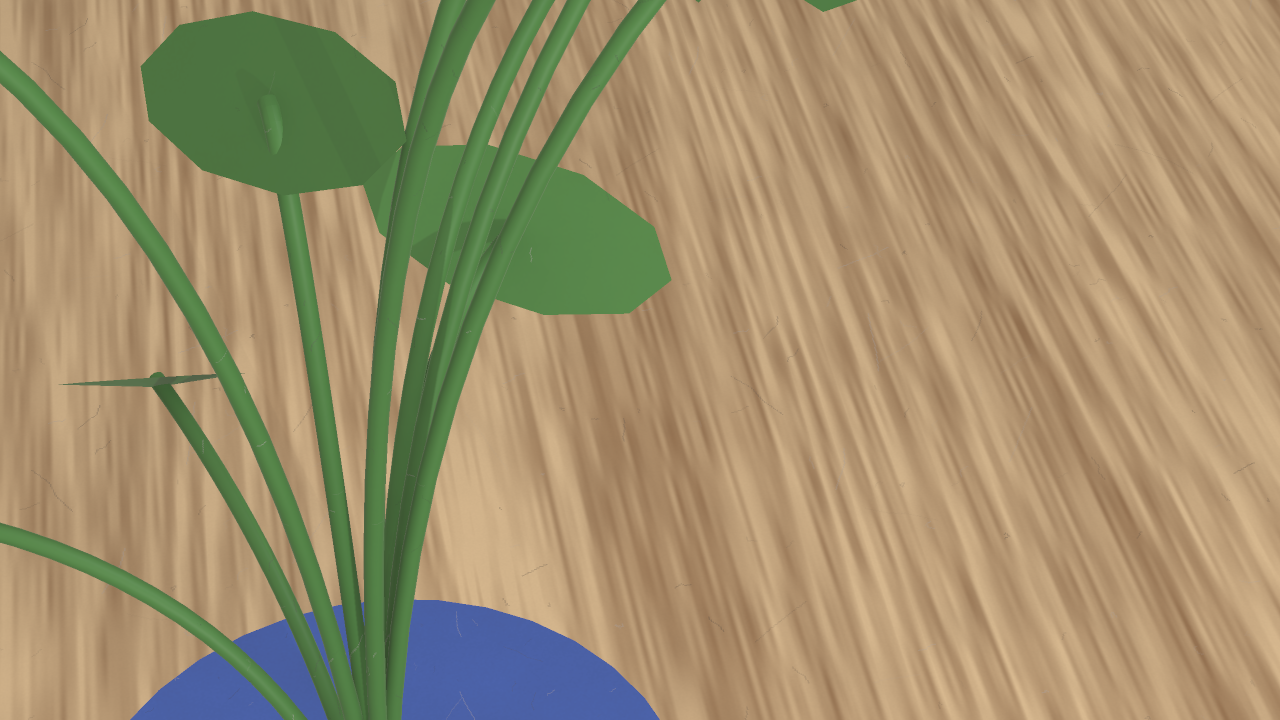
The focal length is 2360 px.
The depth of point 905,67 is 97.0 cm.
The straight-line distance between point 233,2 and point 440,690 is 51.7 cm.
A string stretched from point 689,543 to point 430,689 would measure 22.0 cm.
In terms of distance to the camera, between point 430,689 and point 70,548 the larger belongs to point 430,689.
